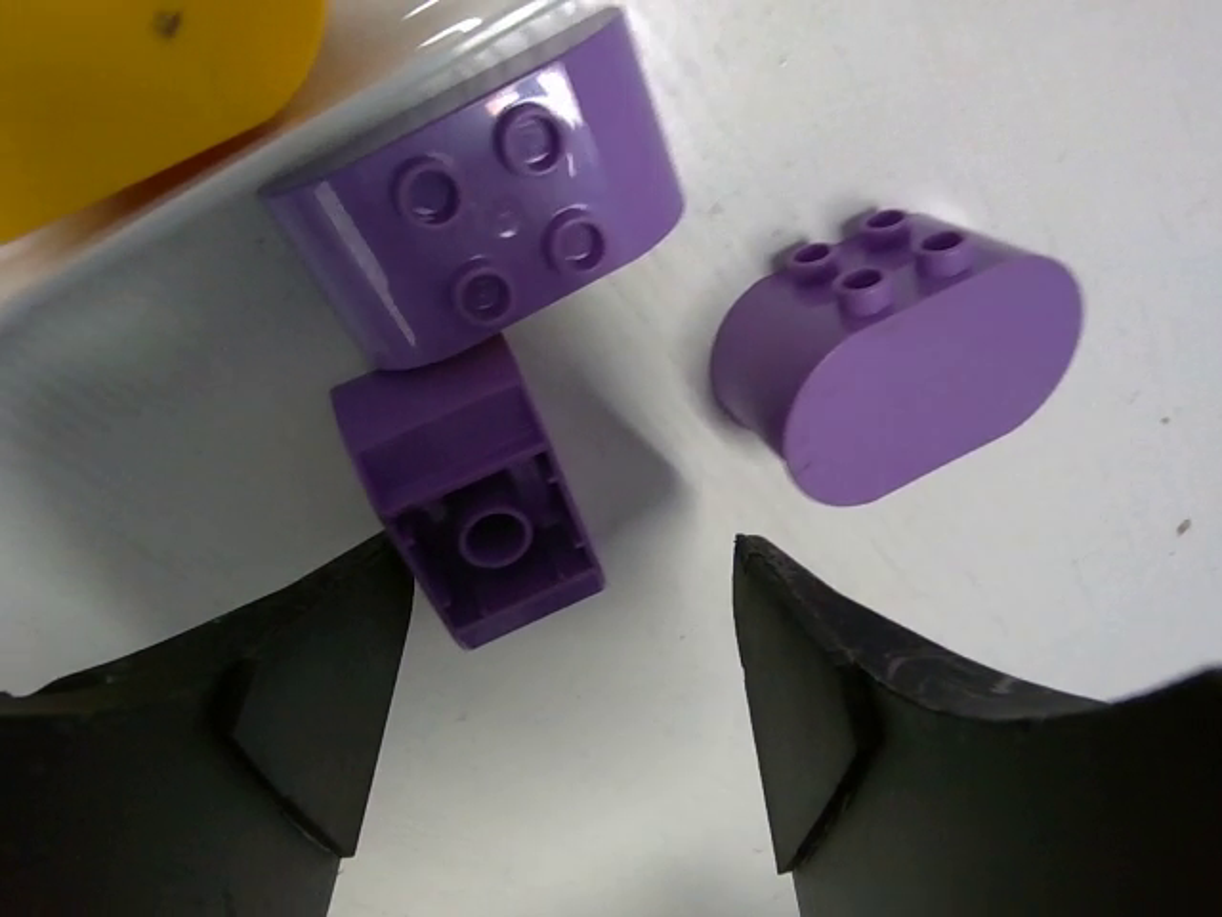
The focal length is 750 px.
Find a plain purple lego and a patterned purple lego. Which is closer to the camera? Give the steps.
Plain purple lego: at (892, 348), depth ≈ 12.8 cm
Patterned purple lego: at (440, 234), depth ≈ 10.7 cm
Depths: 10.7 < 12.8
Closer to the camera: patterned purple lego
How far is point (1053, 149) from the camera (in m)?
0.155
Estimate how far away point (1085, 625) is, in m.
0.258
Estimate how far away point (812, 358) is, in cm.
12.6
